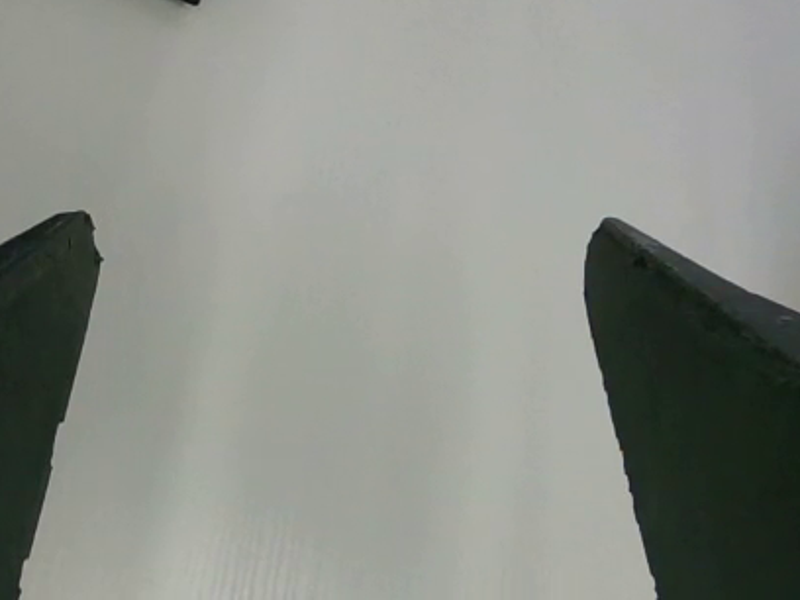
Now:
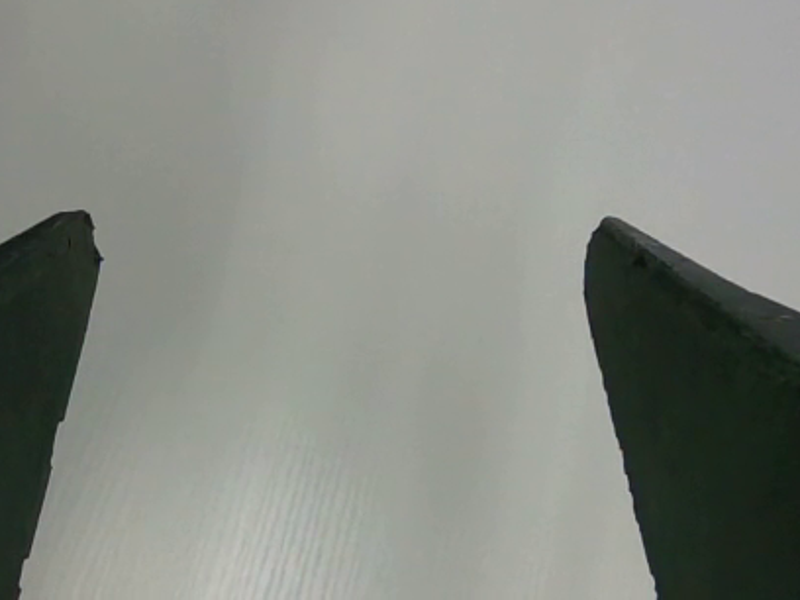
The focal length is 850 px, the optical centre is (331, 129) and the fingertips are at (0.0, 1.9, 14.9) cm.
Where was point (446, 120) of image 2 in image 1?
[345, 158]
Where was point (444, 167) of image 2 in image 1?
[348, 200]
